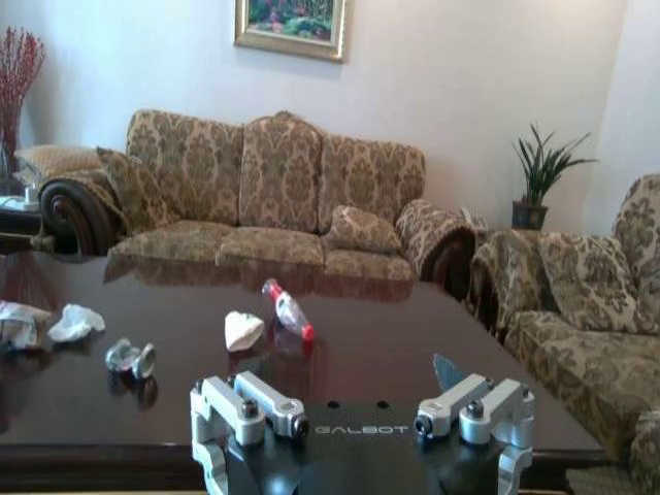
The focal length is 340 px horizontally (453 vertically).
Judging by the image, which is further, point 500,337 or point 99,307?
point 500,337

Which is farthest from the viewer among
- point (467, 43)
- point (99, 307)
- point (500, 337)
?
point (467, 43)

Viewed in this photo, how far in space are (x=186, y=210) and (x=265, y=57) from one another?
1.024 meters

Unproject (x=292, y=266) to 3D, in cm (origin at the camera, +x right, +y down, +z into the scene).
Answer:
(-22.0, 5.7, 173.1)

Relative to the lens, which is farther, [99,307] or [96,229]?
[96,229]

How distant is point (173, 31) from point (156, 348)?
2160 mm

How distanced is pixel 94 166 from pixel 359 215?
165.2 centimetres

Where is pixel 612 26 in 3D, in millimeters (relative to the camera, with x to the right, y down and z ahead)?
(2196, -1340, 2675)

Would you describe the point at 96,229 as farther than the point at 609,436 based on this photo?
Yes

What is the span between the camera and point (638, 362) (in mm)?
1169

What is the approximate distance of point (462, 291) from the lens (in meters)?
1.931

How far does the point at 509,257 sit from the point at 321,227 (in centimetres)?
118.6

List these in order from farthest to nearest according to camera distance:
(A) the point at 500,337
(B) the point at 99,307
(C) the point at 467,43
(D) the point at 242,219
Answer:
1. (C) the point at 467,43
2. (D) the point at 242,219
3. (A) the point at 500,337
4. (B) the point at 99,307

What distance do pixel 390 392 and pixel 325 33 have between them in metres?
2.221

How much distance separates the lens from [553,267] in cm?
150.7

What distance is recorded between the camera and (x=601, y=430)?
1.088 meters

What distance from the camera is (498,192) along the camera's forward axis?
2.778 meters

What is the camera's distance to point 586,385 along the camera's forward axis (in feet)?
3.723

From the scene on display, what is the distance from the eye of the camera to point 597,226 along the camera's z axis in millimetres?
2770

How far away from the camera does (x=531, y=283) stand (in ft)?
5.106

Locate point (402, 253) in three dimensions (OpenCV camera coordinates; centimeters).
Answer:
(40.9, 0.7, 204.1)

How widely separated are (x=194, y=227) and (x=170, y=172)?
1.258 feet

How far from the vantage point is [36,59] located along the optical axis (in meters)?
2.264
